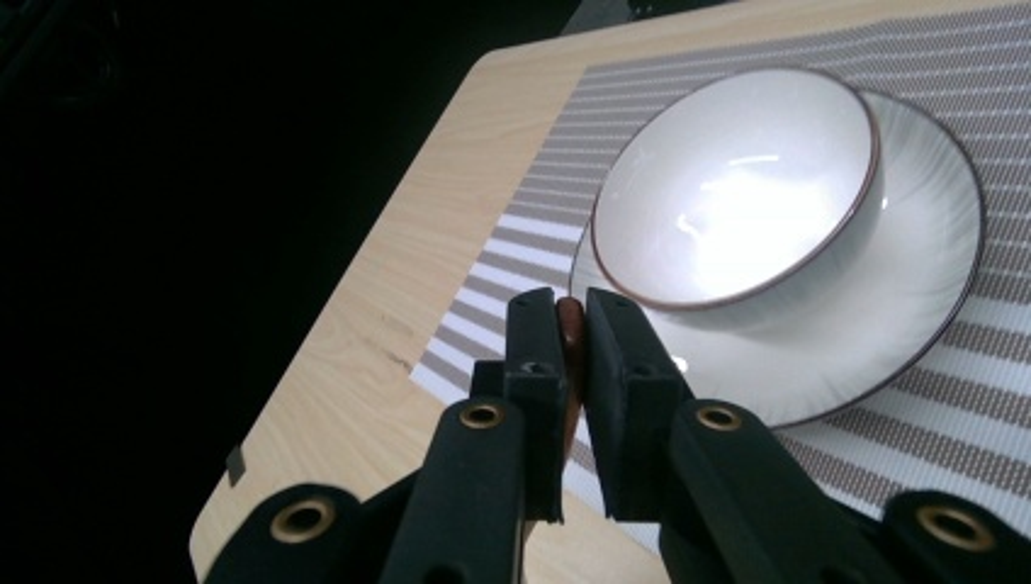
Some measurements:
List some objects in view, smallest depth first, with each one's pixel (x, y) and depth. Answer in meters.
striped placemat: [959, 422], 0.190 m
white plate: [917, 266], 0.212 m

